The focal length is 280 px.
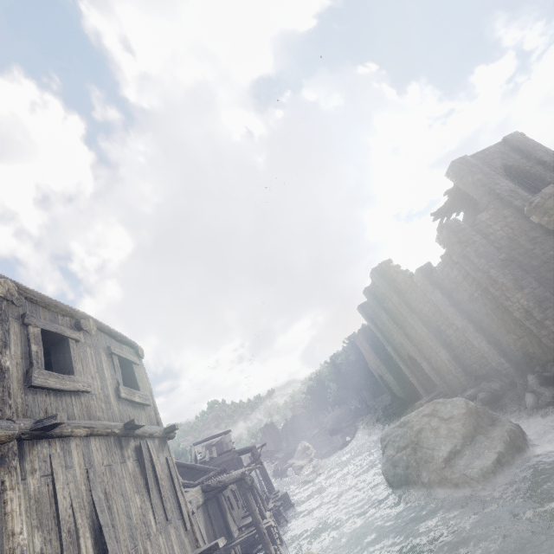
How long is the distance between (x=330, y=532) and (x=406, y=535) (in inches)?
265

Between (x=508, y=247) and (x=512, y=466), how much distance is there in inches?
440

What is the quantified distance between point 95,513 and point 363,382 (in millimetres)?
59313

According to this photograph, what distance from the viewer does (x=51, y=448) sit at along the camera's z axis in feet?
13.5

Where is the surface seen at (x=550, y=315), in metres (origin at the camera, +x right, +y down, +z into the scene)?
(13.33, 1.88, 13.52)

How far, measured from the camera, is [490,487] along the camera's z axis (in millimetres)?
10875

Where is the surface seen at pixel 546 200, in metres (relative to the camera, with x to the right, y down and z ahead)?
(11.32, -3.22, 11.62)

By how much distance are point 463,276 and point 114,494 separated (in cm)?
1988

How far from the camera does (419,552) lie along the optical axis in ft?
35.3

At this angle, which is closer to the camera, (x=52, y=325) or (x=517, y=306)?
(x=52, y=325)

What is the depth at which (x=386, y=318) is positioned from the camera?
2959cm

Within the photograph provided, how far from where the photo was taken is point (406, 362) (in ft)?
103

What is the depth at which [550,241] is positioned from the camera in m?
15.8

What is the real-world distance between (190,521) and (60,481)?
13.5 feet

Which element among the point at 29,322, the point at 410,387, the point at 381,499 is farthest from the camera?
the point at 410,387

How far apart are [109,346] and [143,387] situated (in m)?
1.59

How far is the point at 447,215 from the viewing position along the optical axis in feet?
78.1

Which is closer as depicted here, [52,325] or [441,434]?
[52,325]

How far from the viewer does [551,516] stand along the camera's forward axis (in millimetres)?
8641

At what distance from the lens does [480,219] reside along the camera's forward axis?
17.1m

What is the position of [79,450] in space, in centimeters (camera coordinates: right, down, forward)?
(-327, 287, 457)

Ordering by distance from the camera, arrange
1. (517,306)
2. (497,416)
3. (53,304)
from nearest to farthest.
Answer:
(53,304) < (497,416) < (517,306)

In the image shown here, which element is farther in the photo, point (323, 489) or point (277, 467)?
point (277, 467)
